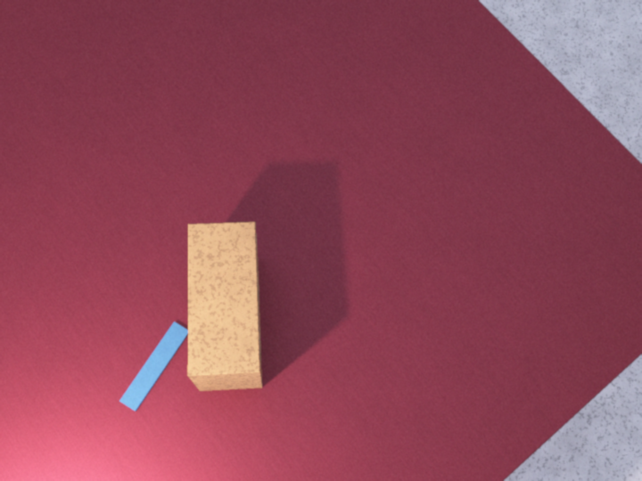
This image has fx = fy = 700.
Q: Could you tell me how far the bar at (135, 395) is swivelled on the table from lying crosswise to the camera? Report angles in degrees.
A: 59
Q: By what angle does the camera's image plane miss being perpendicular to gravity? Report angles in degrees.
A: 20
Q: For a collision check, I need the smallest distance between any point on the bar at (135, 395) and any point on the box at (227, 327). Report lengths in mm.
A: 12
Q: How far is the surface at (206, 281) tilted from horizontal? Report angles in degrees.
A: 0
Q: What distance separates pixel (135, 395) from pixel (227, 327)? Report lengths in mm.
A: 170
